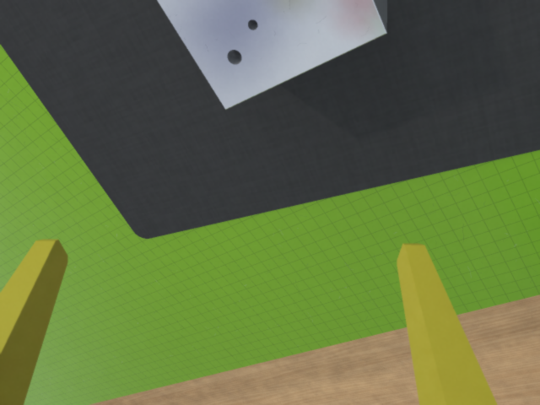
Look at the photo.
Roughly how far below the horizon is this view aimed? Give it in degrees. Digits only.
52
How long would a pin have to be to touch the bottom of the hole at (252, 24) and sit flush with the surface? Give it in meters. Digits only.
0.01
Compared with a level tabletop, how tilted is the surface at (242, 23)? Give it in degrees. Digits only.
0
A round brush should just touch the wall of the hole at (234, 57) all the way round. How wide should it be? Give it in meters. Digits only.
0.01
